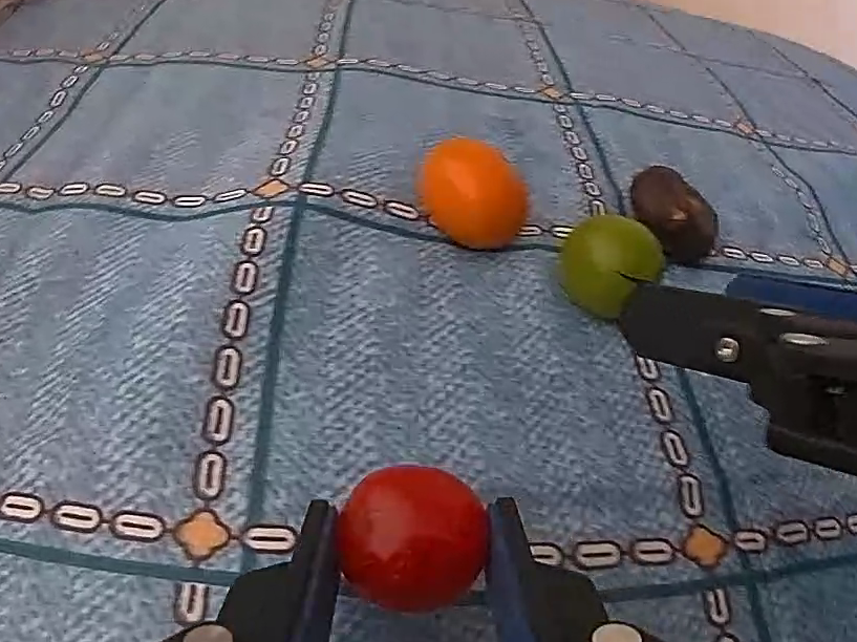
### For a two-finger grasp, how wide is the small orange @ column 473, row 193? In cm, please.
The small orange @ column 473, row 193: about 3.3 centimetres.

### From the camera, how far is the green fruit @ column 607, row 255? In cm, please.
19.4 centimetres or so.

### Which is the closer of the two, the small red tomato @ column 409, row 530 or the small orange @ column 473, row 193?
The small red tomato, by the look of it.

